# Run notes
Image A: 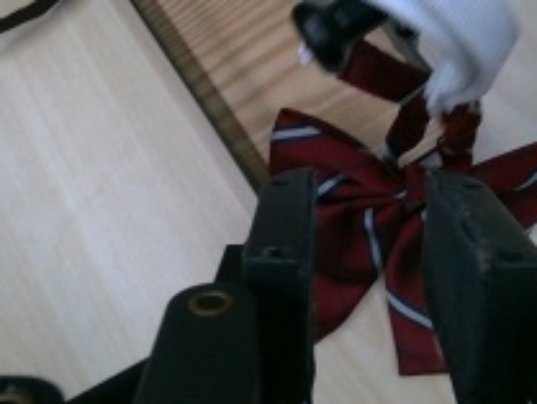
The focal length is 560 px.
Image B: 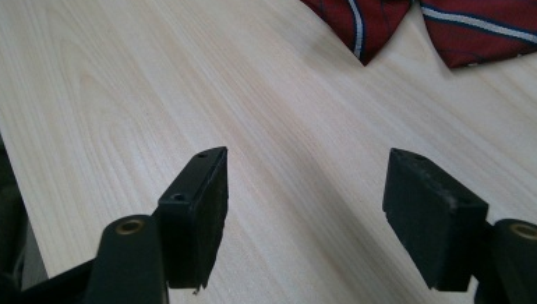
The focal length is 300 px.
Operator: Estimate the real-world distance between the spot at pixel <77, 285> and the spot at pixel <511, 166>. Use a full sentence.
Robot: The distance from the spot at pixel <77, 285> to the spot at pixel <511, 166> is 0.169 m.
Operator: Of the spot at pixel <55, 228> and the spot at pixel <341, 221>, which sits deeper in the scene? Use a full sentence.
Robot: From the camera's viewpoint, the farther of the spot at pixel <55, 228> and the spot at pixel <341, 221> is the spot at pixel <55, 228>.
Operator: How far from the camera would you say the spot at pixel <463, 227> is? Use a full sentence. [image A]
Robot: The depth at the spot at pixel <463, 227> is 0.081 m.
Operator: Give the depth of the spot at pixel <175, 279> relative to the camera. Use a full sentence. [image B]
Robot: Looking through the camera, the spot at pixel <175, 279> is about 0.073 m away.
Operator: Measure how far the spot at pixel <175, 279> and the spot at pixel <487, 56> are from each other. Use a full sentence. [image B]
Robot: A string stretched from the spot at pixel <175, 279> to the spot at pixel <487, 56> would measure 0.172 m.
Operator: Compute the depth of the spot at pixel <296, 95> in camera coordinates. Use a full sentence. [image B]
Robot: Measured from the camera, the spot at pixel <296, 95> is 0.172 m away.
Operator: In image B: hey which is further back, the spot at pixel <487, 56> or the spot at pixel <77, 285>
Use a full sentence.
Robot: From the camera's viewpoint, the farther of the spot at pixel <487, 56> and the spot at pixel <77, 285> is the spot at pixel <487, 56>.
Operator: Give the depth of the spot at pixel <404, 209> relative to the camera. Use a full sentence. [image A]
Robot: The spot at pixel <404, 209> lies at roughly 0.243 m from the camera.
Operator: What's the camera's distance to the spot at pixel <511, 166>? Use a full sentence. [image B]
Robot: The z-distance from the camera to the spot at pixel <511, 166> is 0.136 m.
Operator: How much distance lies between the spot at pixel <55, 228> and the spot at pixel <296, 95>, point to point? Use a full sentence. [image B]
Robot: The vector from the spot at pixel <55, 228> to the spot at pixel <296, 95> has a length of 0.162 m.
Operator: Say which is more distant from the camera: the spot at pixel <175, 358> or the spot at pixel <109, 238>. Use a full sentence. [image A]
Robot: Of the spot at pixel <175, 358> and the spot at pixel <109, 238>, the one with the larger depth is the spot at pixel <109, 238>.
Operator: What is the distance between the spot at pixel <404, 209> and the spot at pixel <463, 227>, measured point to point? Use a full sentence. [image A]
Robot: The distance separating the spot at pixel <404, 209> and the spot at pixel <463, 227> is roughly 0.165 m.
